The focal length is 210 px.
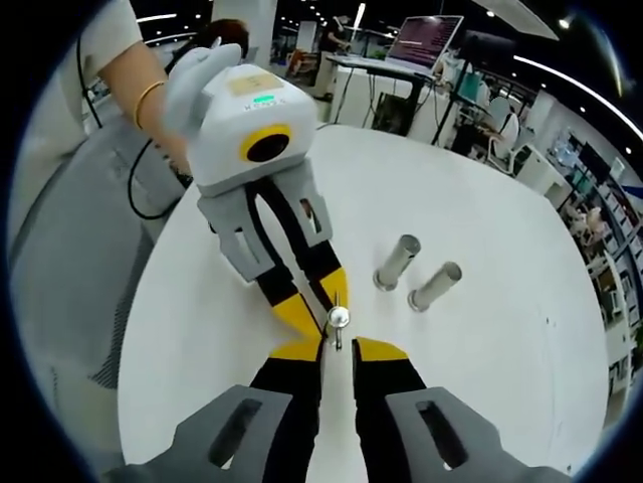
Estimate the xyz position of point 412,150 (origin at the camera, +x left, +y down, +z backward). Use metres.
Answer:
(-0.181, -0.215, -0.425)

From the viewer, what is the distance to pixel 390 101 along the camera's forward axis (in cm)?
189.3

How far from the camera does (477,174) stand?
436mm

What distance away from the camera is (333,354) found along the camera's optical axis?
16.2 centimetres

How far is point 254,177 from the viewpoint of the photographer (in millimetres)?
124

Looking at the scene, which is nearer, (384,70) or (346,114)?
(384,70)

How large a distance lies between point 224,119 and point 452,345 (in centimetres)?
25.0

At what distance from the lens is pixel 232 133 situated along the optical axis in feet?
0.233

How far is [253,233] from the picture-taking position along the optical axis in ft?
0.418

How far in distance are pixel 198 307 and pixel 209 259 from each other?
54 mm

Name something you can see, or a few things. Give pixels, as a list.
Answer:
- thin cotter pin (338,341)

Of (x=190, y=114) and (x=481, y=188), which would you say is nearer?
(x=190, y=114)

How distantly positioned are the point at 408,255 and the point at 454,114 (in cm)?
207.7

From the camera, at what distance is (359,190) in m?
0.297

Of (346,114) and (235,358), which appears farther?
(346,114)

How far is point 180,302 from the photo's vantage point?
0.162m

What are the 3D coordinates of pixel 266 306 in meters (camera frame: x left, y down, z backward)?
(0.059, 0.054, -0.179)

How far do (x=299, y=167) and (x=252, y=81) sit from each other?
7.5 centimetres
